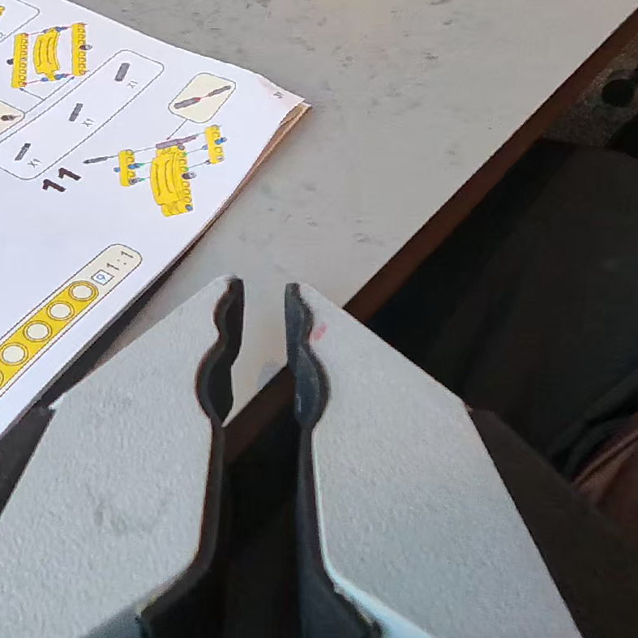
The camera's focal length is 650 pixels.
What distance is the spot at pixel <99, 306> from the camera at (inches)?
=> Estimated at 6.3in.
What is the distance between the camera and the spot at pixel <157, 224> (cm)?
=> Looks like 18.4cm.
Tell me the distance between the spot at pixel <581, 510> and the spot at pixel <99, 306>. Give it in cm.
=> About 12.1cm apart.
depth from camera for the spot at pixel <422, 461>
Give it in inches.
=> The spot at pixel <422, 461> sits about 3.4in away.
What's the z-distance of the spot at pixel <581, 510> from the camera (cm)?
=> Depth: 8.1cm.
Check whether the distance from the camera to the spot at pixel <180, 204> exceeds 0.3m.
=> no
